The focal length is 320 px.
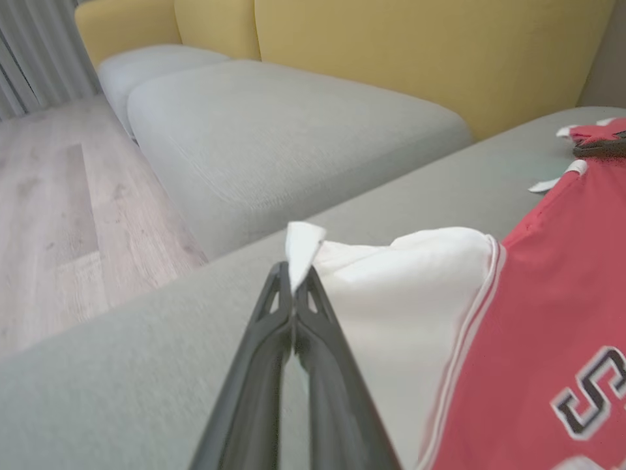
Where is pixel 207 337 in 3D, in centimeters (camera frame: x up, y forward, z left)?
(-8.1, 24.4, 8.4)

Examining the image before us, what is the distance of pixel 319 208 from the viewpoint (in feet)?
1.679

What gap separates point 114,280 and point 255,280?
751 mm

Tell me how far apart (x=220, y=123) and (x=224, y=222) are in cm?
28.6

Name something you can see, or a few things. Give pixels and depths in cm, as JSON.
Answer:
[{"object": "garment", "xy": [593, 260], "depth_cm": 25.9}]

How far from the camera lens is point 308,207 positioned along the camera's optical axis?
0.503 metres

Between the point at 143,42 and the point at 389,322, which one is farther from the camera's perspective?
the point at 143,42

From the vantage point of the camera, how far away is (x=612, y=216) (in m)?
0.293

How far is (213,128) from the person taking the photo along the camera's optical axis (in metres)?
0.674

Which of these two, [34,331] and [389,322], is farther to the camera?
[34,331]

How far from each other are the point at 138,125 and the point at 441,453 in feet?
3.878

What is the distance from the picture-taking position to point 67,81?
2.600m

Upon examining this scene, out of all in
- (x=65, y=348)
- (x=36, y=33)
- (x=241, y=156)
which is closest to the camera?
(x=65, y=348)

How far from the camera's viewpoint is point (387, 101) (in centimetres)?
71.7

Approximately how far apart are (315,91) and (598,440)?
793mm

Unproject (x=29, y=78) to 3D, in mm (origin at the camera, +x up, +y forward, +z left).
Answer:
(1301, 2433, 2334)

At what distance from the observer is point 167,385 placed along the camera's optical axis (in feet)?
0.702

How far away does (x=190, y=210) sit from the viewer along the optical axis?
0.626 m
